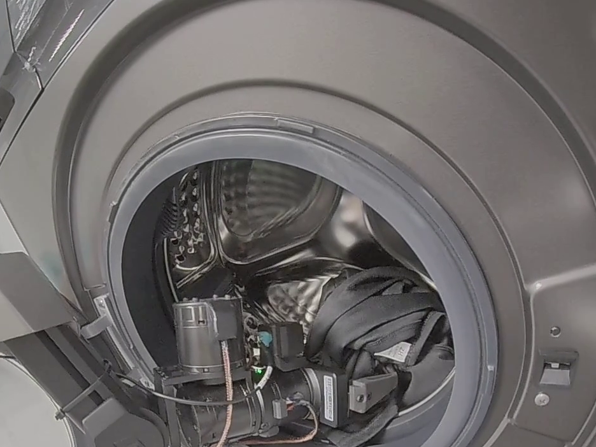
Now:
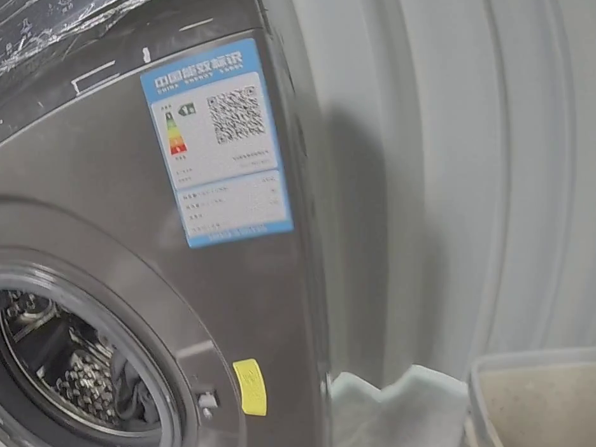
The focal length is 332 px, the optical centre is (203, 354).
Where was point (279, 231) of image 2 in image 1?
moved
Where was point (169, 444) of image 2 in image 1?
[447, 441]
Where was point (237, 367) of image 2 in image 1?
out of view
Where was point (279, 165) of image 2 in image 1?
moved
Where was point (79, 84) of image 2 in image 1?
out of view
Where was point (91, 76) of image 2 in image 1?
out of view
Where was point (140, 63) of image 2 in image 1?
out of view
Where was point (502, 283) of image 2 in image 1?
out of view
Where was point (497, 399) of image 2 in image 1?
out of view
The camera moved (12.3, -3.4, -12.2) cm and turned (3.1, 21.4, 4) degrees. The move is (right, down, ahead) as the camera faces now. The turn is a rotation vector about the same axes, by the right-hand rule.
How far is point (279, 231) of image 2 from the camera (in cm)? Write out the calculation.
Same point in image 1: it moved, so can't triangulate
Estimated depth: about 18.7 cm
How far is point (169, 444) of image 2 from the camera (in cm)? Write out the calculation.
Same point in image 1: (447, 441)
Lens distortion: too large to triangulate
Estimated depth: about 35.3 cm
